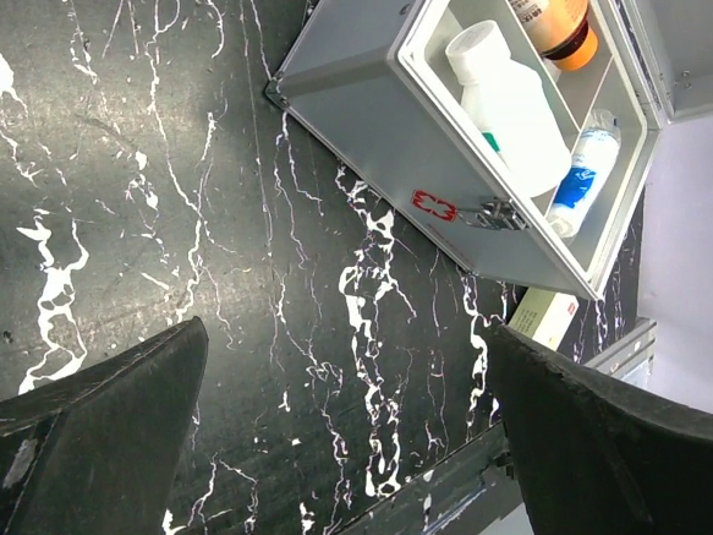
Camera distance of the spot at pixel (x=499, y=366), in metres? 0.13
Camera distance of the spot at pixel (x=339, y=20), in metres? 0.27
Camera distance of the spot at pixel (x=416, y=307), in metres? 0.41
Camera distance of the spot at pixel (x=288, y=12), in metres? 0.29
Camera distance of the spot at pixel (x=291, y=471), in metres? 0.35
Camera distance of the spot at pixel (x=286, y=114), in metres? 0.30
